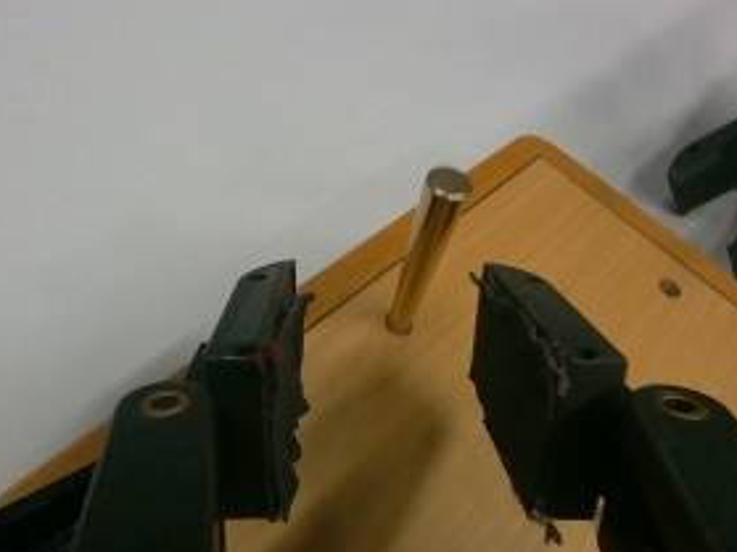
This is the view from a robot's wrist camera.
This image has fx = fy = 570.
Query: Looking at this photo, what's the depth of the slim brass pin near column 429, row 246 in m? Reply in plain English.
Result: The depth of the slim brass pin near column 429, row 246 is 0.091 m.
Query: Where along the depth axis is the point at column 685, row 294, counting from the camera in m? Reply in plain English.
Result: The point at column 685, row 294 is at a depth of 0.150 m.
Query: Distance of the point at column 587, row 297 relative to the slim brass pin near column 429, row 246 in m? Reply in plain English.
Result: Measured in 3D, the distance from the slim brass pin near column 429, row 246 to the point at column 587, row 297 is 0.068 m.
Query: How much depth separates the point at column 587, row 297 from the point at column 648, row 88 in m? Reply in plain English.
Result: Relative to the point at column 587, row 297, the point at column 648, row 88 is further back by 0.110 m.
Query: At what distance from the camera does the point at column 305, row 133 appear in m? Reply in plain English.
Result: The z-distance from the camera to the point at column 305, row 133 is 0.183 m.
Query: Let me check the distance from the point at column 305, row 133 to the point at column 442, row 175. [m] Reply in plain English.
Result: The point at column 442, row 175 lies at a distance from the point at column 305, row 133 of about 0.107 m.
